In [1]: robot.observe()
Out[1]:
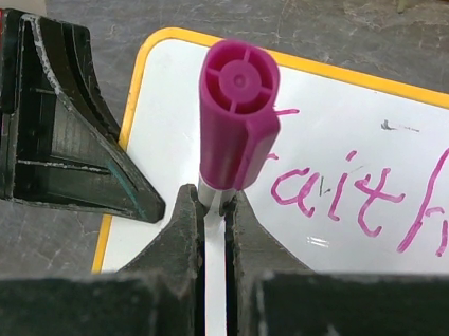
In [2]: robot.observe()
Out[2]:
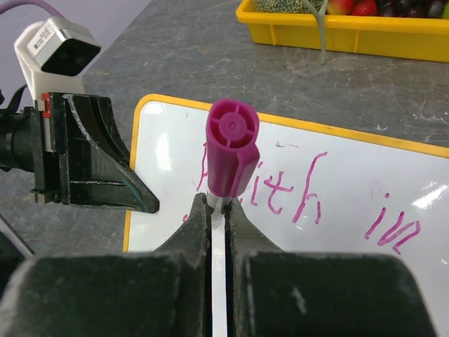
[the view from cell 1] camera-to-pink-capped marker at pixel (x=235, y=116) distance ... 6.5 centimeters
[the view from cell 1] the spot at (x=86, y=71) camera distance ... 23.9 centimeters
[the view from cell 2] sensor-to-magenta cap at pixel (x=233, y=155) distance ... 6.6 centimeters
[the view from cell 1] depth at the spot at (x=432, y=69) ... 36.2 centimeters
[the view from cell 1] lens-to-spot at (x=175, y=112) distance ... 21.7 centimeters
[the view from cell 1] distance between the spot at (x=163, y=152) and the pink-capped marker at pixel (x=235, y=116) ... 16.2 centimeters
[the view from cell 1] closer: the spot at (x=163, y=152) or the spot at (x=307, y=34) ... the spot at (x=163, y=152)
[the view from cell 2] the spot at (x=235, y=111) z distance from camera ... 6.3 centimeters
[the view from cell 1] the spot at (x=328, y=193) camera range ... 19.5 centimeters
